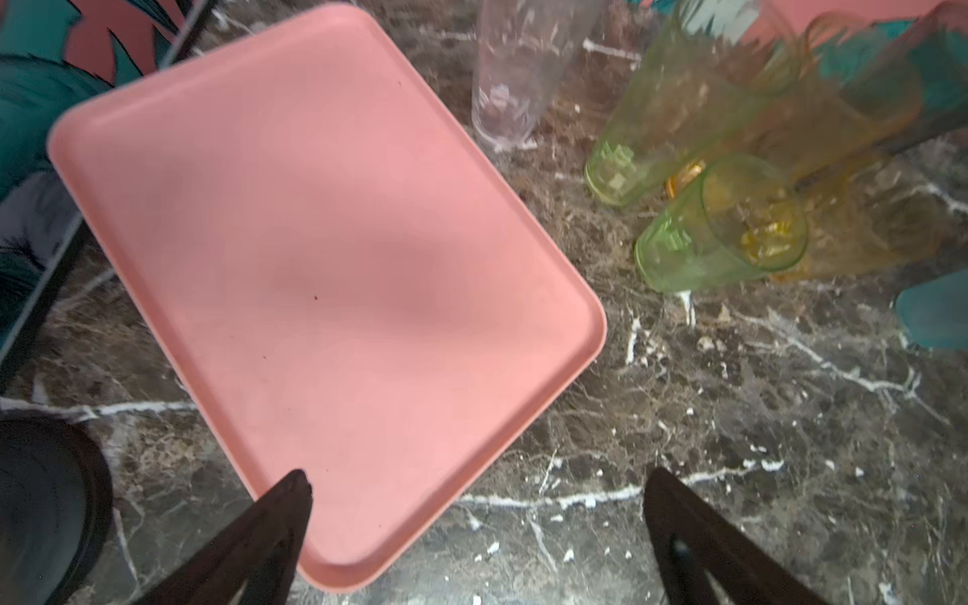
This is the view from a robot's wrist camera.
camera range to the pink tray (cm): 26.4
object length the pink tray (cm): 39.4
